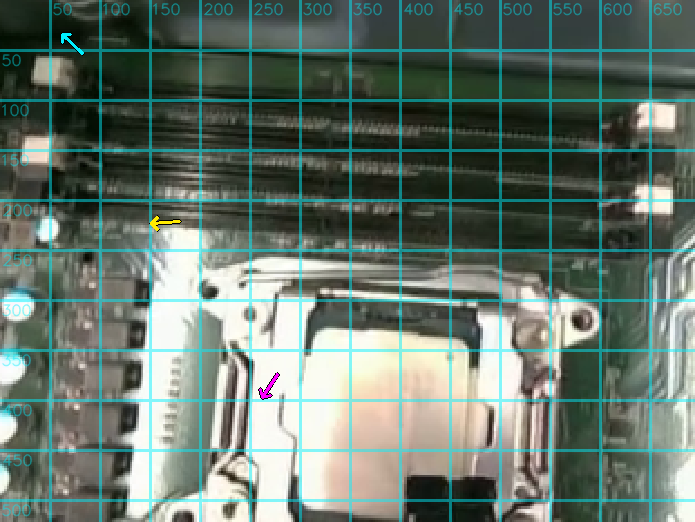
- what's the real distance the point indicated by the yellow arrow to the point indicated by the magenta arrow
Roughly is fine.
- About 53 mm.
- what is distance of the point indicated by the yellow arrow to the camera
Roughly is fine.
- About 212 mm.
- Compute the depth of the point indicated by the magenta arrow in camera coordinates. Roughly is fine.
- About 202 mm.
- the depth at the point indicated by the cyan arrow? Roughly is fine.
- About 217 mm.
